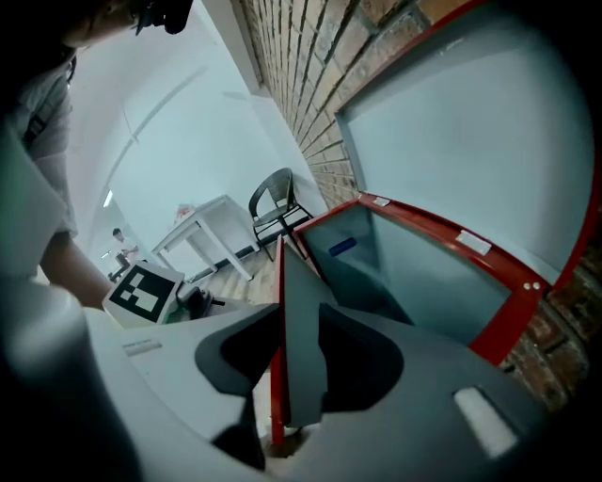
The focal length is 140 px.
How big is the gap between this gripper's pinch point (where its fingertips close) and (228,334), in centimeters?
6.3

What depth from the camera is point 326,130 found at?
1.366ft

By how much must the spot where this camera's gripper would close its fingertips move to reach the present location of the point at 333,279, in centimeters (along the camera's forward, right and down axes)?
(29.5, 9.5, 7.2)

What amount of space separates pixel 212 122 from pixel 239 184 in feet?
2.269

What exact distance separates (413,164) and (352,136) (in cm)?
17.0

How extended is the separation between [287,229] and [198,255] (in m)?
1.429

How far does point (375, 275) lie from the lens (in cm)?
43.5

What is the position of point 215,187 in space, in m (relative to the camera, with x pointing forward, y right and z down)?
(1.311, -0.919, -0.512)

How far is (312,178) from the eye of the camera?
4.151ft

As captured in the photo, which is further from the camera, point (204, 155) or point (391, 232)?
point (204, 155)

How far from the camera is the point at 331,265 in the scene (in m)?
0.379

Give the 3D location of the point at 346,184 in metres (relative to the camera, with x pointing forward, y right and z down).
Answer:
(0.540, 0.174, -0.207)

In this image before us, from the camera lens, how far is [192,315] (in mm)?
114

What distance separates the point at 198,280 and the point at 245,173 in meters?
1.679

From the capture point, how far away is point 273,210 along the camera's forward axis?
4.360 ft

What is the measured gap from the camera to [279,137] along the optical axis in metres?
1.094

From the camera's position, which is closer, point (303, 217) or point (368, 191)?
point (368, 191)

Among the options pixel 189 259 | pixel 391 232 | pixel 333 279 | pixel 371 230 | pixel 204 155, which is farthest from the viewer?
pixel 189 259

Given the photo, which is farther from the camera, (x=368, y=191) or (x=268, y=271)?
(x=268, y=271)

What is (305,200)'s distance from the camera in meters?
1.381

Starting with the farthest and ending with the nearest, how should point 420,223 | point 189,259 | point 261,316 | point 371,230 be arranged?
point 189,259, point 371,230, point 420,223, point 261,316

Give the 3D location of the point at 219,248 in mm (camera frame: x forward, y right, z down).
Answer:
(1035, -669, 93)

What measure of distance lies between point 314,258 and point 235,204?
53.61 inches

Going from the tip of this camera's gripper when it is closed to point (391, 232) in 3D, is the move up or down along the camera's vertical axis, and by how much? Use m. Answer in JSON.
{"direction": "up", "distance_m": 0.060}

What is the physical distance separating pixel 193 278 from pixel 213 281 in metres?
0.575

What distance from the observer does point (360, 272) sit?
41.6 cm

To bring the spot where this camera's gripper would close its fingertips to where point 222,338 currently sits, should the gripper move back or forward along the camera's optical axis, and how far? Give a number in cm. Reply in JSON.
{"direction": "back", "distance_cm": 6.0}
